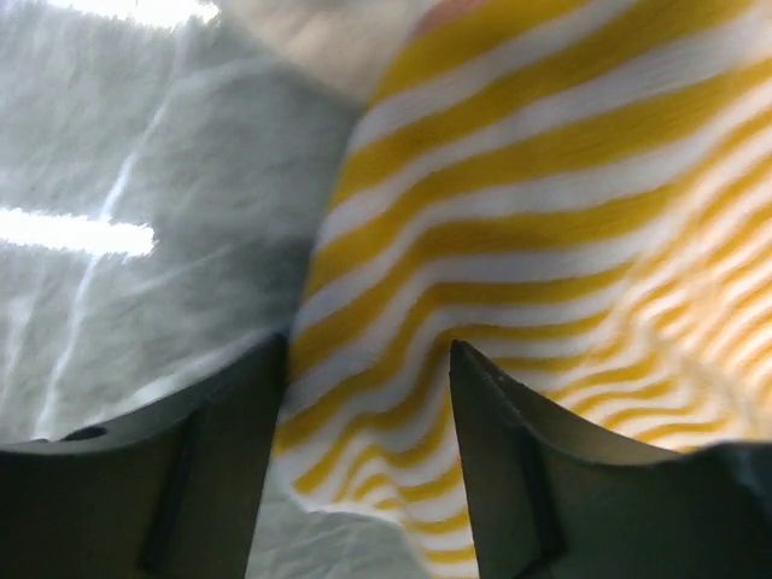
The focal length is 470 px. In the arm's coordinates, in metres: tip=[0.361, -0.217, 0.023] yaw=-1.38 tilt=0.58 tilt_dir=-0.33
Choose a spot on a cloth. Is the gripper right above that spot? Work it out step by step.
Cloth: pixel (550, 202)
Spot straight below the gripper: (365, 348)
Error right in the image ≈ 0.051 m
Error up in the image ≈ 0.046 m
Image right, in the arm's axes = (cos(yaw), sin(yaw)) = (cos(-1.38), sin(-1.38)) = (0.190, -0.982)
Image up, in the arm's axes = (-sin(yaw), cos(yaw)) = (0.982, 0.190)
Move = error right × image right + error up × image up = 0.051 × (0.190, -0.982) + 0.046 × (0.982, 0.190) = (0.055, -0.041) m
Goal = tip + move = (0.361, -0.217) + (0.055, -0.041) = (0.416, -0.258) m
Length of the move = √(0.055² + (-0.041)²) = 0.069 m
Lined up (within 0.02 m)? 0.069 ≥ 0.02, so no
